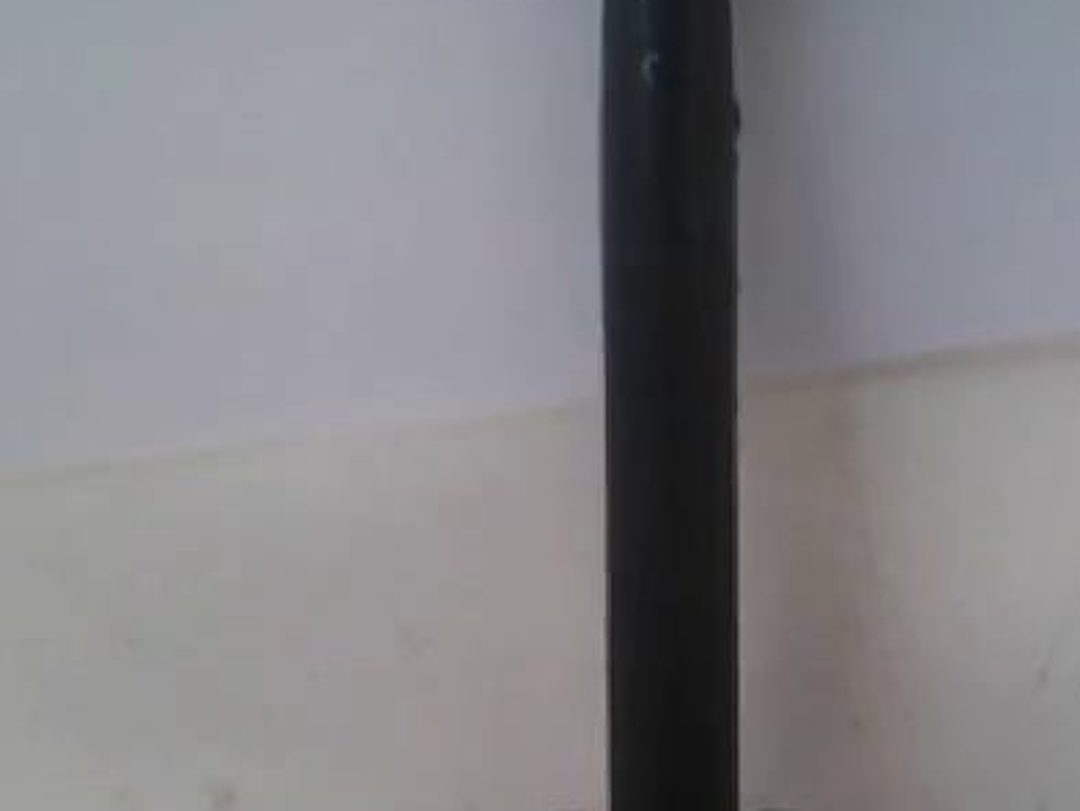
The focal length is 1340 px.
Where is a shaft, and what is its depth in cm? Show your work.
Location: (675, 453)
Opposite edges: (608, 616), (737, 616)
Size in the image = 737 - 608 = 129 px
Actual size: about 1.0 cm
Distance from the camera = focal length * actual size / size in the image = 1340 * 1.0 / 129 = 10.4 cm
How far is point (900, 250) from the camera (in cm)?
14.3
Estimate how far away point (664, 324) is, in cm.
10.3
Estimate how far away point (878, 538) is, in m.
0.140
